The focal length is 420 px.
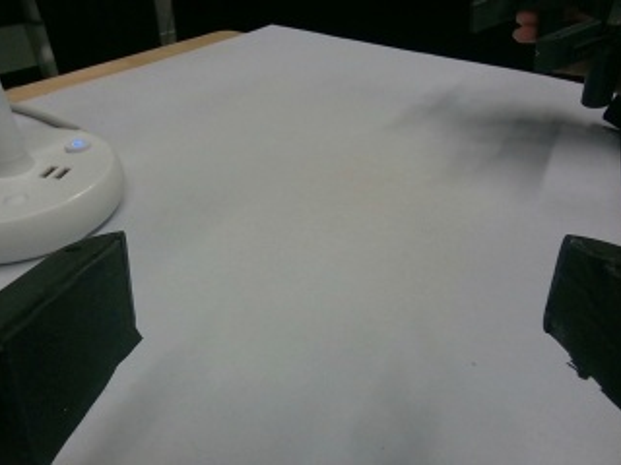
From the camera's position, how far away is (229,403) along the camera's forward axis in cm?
16.4

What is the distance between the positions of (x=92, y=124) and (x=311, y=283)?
0.860ft

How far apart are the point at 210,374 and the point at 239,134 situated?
235mm

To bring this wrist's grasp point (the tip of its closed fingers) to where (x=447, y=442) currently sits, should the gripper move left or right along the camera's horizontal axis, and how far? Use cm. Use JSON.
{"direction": "right", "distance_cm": 4.4}

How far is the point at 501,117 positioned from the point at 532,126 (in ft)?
0.10

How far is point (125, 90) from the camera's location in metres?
0.43

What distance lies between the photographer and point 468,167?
33.8 centimetres

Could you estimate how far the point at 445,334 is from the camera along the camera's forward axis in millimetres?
200

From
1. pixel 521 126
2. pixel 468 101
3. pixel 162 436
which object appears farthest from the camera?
pixel 468 101

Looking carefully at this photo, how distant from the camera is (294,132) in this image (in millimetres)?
368

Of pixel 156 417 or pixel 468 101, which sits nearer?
pixel 156 417

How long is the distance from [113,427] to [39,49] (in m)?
1.84

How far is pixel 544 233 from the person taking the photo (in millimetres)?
272

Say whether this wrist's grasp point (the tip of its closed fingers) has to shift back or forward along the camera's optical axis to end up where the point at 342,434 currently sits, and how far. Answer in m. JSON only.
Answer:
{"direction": "forward", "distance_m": 0.045}

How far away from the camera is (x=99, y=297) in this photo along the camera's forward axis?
7.9 centimetres

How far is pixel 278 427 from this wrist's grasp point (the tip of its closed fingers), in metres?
0.08

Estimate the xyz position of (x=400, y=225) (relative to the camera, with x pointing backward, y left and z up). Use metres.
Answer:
(-0.269, -0.057, 0.004)

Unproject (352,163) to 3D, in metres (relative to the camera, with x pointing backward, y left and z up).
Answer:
(-0.329, -0.032, 0.054)

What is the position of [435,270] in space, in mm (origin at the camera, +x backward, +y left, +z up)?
(-236, -69, -21)

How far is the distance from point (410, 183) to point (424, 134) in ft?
0.31

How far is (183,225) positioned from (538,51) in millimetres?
261

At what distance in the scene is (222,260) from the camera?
0.23 metres

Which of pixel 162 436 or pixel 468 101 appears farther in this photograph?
pixel 468 101

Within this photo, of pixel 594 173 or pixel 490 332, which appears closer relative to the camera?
pixel 490 332

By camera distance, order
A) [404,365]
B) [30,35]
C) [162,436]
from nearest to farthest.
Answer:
[162,436] → [404,365] → [30,35]

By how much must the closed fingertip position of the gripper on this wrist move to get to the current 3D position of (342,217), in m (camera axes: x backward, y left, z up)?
(-0.158, -0.013, 0.016)

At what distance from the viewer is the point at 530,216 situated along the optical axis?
0.943 feet
